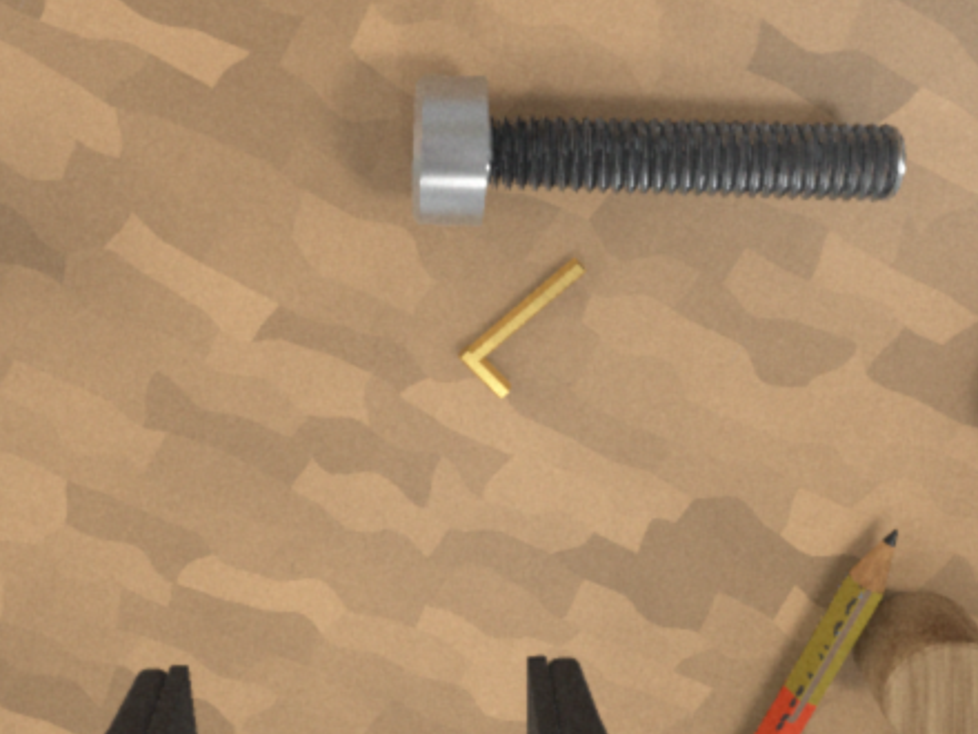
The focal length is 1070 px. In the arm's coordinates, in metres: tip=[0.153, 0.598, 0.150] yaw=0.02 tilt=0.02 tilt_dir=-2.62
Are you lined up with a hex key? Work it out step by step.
Hex key: at (514, 323)
Going straight down, the gripper lands at: (395, 332)
Error right in the picture ~ 0.027 m
Error up in the picture ~ 0.002 m
Picture right, in the arm's axes = (cos(yaw), sin(yaw)) = (cos(0.02), sin(0.02)) = (1.000, 0.020)
Picture up, in the arm's axes = (-sin(yaw), cos(yaw)) = (-0.020, 1.000)
Move = error right * picture right + error up * picture up = 0.027 * (1.000, 0.020) + 0.002 * (-0.020, 1.000) = (0.027, 0.003) m
New position = tip + move = (0.153, 0.598) + (0.027, 0.003) = (0.180, 0.601) m
Distance to move = sqrt(0.027**2 + 0.003**2) = 0.027 m
Lined up (within 0.02 m)? 0.027 >= 0.02, so no
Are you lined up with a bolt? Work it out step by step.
Bolt: at (632, 156)
Going straight down, the gripper lands at: (395, 332)
Error right in the picture ~ 0.050 m
Error up in the picture ~ 0.044 m
Picture right, in the arm's axes = (cos(yaw), sin(yaw)) = (cos(0.02), sin(0.02)) = (1.000, 0.020)
Picture up, in the arm's axes = (-sin(yaw), cos(yaw)) = (-0.020, 1.000)
Move = error right * picture right + error up * picture up = 0.050 * (1.000, 0.020) + 0.044 * (-0.020, 1.000) = (0.049, 0.045) m
New position = tip + move = (0.153, 0.598) + (0.049, 0.045) = (0.202, 0.643) m
Distance to move = sqrt(0.049**2 + 0.045**2) = 0.067 m
Lined up (within 0.02 m)? 0.067 >= 0.02, so no
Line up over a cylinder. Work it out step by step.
Cylinder: at (932, 670)
Going straight down, the gripper lands at: (395, 332)
Error right in the picture ~ 0.122 m
Error up in the picture ~ -0.080 m
Picture right, in the arm's axes = (cos(yaw), sin(yaw)) = (cos(0.02), sin(0.02)) = (1.000, 0.020)
Picture up, in the arm's axes = (-sin(yaw), cos(yaw)) = (-0.020, 1.000)
Move = error right * picture right + error up * picture up = 0.122 * (1.000, 0.020) + (-0.080) * (-0.020, 1.000) = (0.124, -0.078) m
New position = tip + move = (0.153, 0.598) + (0.124, -0.078) = (0.277, 0.520) m
Distance to move = sqrt(0.124**2 + (-0.078)**2) = 0.146 m
Lined up before moving (within 0.02 m)? 0.146 >= 0.02, so no
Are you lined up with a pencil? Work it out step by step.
Pencil: at (807, 683)
Going straight down, the gripper lands at: (395, 332)
Error right in the picture ~ 0.098 m
Error up in the picture ~ -0.094 m
Picture right, in the arm's axes = (cos(yaw), sin(yaw)) = (cos(0.02), sin(0.02)) = (1.000, 0.020)
Picture up, in the arm's axes = (-sin(yaw), cos(yaw)) = (-0.020, 1.000)
Move = error right * picture right + error up * picture up = 0.098 * (1.000, 0.020) + (-0.094) * (-0.020, 1.000) = (0.100, -0.092) m
New position = tip + move = (0.153, 0.598) + (0.100, -0.092) = (0.253, 0.506) m
Distance to move = sqrt(0.100**2 + (-0.092)**2) = 0.136 m
Lined up (within 0.02 m)? 0.136 >= 0.02, so no
